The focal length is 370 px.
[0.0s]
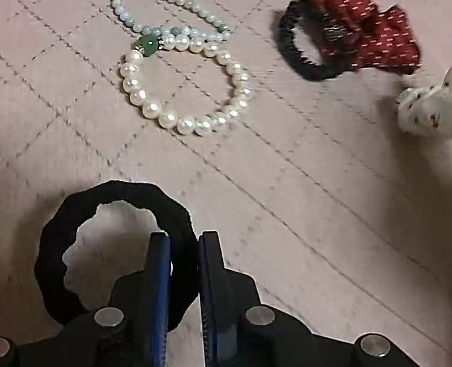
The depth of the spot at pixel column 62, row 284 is 11.8 cm.
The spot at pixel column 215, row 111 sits 19.3 cm from the camera.
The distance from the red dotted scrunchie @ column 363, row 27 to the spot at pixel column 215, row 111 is 13.5 cm.
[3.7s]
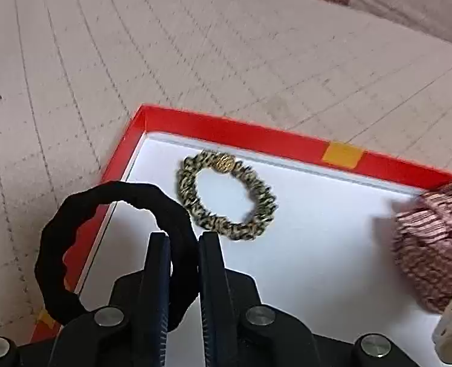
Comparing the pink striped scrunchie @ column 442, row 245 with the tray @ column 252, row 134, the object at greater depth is the tray.
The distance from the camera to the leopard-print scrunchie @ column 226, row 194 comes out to 22.6 cm.
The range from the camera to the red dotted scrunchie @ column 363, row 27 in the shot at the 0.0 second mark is 23.7 cm.
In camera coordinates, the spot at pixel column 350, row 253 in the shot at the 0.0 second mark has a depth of 18.4 cm.
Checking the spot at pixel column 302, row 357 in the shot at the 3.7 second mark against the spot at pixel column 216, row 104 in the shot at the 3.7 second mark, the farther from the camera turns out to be the spot at pixel column 216, row 104 in the shot at the 3.7 second mark.
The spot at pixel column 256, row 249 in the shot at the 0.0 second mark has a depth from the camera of 16.8 cm.
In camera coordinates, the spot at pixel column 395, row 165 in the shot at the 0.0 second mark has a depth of 22.2 cm.
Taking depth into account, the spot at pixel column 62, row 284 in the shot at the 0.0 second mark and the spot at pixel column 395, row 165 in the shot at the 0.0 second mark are 20.1 cm apart.
